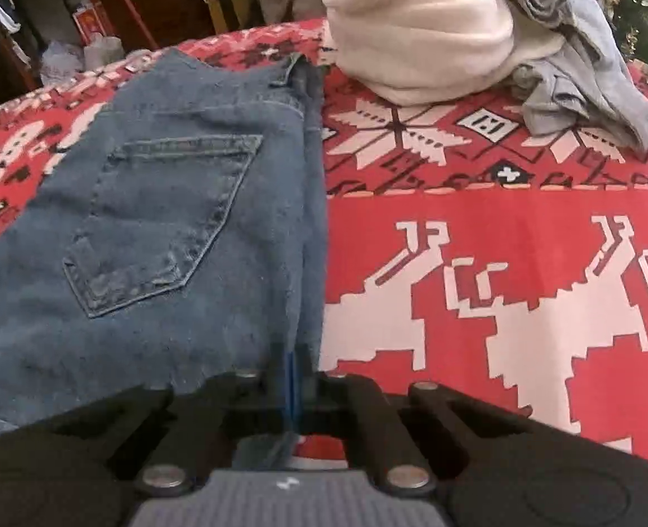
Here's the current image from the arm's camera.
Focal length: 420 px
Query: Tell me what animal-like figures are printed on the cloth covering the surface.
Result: white reindeer
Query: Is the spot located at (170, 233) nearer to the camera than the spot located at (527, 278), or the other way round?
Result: the spot located at (527, 278)
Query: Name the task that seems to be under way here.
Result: folding clothes
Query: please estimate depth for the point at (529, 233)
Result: 197 mm
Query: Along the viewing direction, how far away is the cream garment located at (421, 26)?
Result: 240 mm
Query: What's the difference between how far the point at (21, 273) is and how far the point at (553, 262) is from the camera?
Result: 38 mm
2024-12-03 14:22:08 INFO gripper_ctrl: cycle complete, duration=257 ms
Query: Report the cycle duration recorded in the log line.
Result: 257 ms
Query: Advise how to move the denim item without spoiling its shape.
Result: grip all layers and keep it flat
